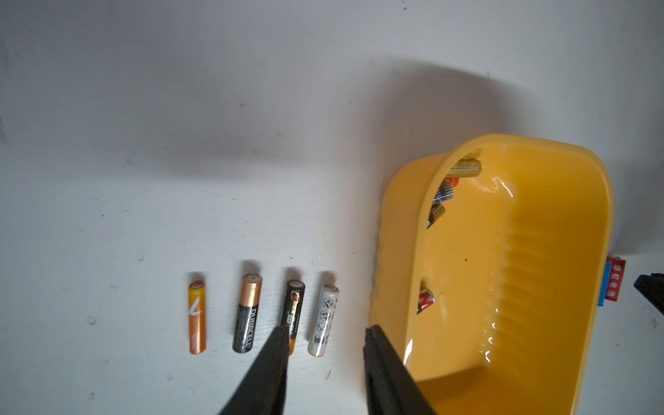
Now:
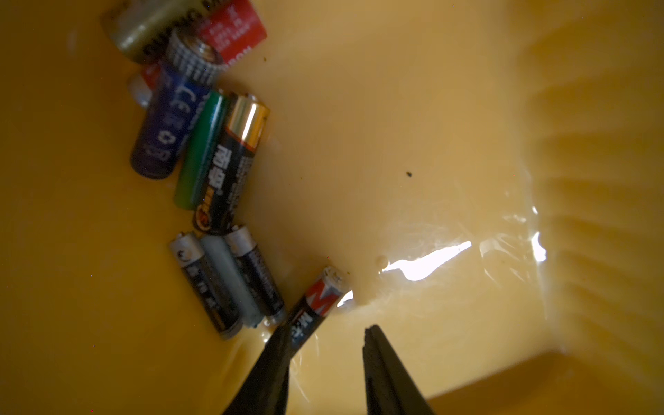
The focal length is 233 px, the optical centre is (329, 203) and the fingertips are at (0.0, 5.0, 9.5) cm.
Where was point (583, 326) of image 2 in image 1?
[499, 353]
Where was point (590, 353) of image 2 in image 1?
[497, 367]
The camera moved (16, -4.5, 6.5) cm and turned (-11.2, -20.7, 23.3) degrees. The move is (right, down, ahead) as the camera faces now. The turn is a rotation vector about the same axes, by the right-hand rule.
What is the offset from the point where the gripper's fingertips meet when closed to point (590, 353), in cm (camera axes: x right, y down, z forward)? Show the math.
Match in image 1: (497, 367)
Lens distortion: small
With the camera's turn undone = (497, 367) rotated by (11.2, 20.7, -23.3) degrees = (720, 243)
Parallax in x = 720 − 590 = 130 px
Pixels from centre = 720 − 329 = 391 px
Depth = (focal length × move right − pixels from centre × move ahead) ÷ parallax = (233 × 16 − 391 × 6.5) ÷ 130 = (3728 − 2541.5) ÷ 130 = 1186.5 ÷ 130 = 9.1 cm
Right of the camera ≈ 10.2 cm
Down from the camera ≈ 5.6 cm
From the fingertips = (right, down, depth) − fingertips = (10.2, 5.6, 9.1) − (0.0, 5.0, 9.5) = (10.2, 0.6, -0.4) cm
Between the fingers? no
